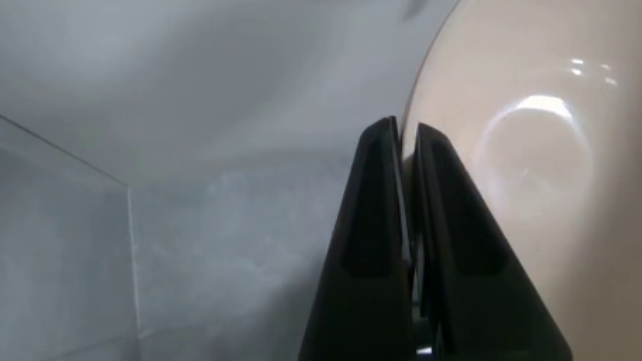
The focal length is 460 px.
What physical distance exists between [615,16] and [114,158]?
548 millimetres

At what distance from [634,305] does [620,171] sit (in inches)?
2.08

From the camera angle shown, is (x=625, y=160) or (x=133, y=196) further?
(x=133, y=196)

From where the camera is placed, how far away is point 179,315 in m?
0.777

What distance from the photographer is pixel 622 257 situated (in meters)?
0.173

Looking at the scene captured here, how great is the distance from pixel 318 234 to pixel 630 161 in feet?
2.167

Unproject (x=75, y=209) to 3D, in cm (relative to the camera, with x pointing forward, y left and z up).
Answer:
(59.3, 29.6, -3.4)

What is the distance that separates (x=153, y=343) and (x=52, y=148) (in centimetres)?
40.6

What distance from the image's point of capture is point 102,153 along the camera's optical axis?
1.770 feet

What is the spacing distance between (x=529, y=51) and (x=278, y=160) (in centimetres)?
63.3

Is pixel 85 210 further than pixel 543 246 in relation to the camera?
Yes

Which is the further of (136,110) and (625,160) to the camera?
(136,110)

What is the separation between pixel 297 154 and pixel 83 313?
358 mm

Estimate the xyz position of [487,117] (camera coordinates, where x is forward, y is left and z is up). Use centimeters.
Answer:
(16.8, -6.3, 2.4)

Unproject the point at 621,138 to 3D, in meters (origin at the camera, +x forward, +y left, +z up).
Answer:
(0.174, -0.122, 0.017)

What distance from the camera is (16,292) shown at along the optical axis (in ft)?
1.533

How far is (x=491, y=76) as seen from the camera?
159 millimetres

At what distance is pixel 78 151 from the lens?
51.8 cm

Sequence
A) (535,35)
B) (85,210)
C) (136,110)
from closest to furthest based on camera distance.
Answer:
(535,35) → (136,110) → (85,210)

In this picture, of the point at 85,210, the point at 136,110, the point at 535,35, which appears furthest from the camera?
the point at 85,210

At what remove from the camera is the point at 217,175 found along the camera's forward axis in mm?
791

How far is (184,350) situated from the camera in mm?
770

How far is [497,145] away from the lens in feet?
0.566
